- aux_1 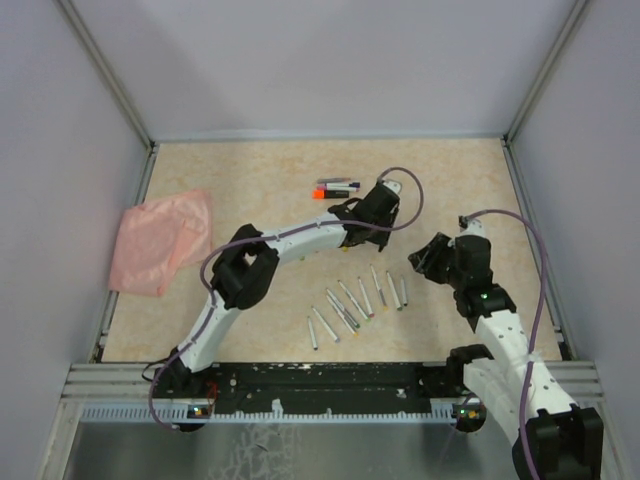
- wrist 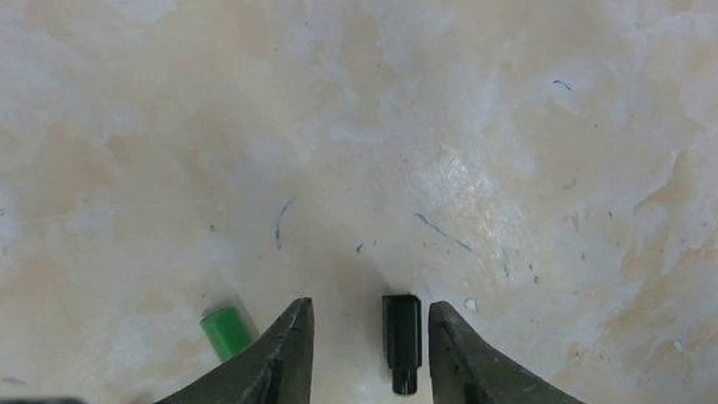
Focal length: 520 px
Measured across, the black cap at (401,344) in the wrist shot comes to 1.2 cm.
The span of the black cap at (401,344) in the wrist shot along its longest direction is 3.5 cm.
